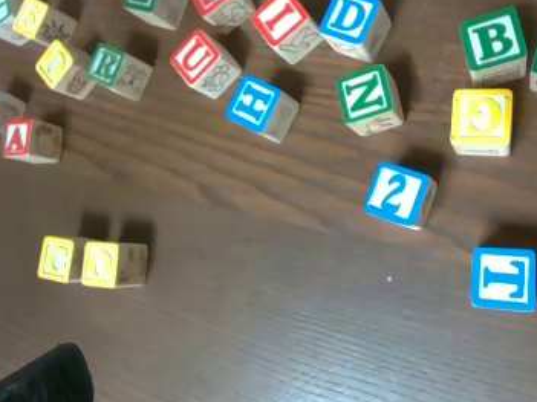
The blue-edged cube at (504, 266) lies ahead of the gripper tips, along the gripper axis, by 13.7 centimetres.
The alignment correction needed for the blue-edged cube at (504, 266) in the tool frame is 8.8 centimetres to the right and 6.6 centimetres down.
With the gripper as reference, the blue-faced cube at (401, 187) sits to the right.
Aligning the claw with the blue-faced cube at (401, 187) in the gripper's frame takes 4.1 centimetres to the right and 3.9 centimetres down.
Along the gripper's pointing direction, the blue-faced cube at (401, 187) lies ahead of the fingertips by 17.5 centimetres.
